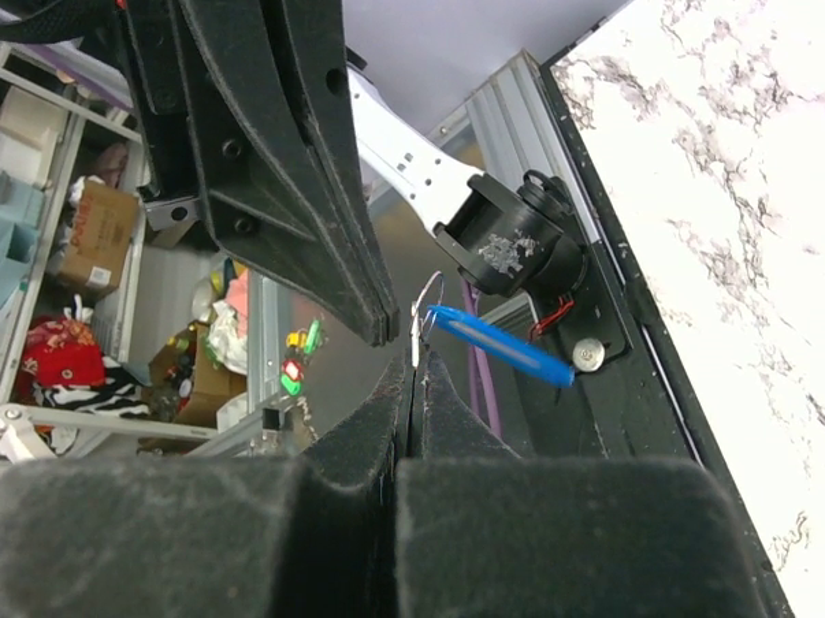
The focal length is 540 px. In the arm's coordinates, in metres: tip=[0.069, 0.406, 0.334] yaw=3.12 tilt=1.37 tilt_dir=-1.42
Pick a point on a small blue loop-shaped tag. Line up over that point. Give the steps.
Small blue loop-shaped tag: pixel (454, 320)
Spot straight below the gripper: (730, 468)
Gap right in the image ≈ 0.014 m, ignoring height (the point only appears left of the landing spot because of the viewpoint)
Gap up in the image ≈ 0.008 m
Image right, in the arm's axes = (cos(yaw), sin(yaw)) = (cos(3.12), sin(3.12)) = (-1.000, 0.022)
Image up, in the arm's axes = (-sin(yaw), cos(yaw)) = (-0.022, -1.000)
Move = gap right × image right + gap up × image up = 0.014 × (-1.000, 0.022) + 0.008 × (-0.022, -1.000) = (-0.014, -0.008) m
Goal = tip + move = (0.069, 0.406) + (-0.014, -0.008) = (0.055, 0.398) m
Distance to move = √((-0.014)² + (-0.008)²) = 0.016 m
Lined up to begin with (within 0.02 m)? 0.016 < 0.02, so yes
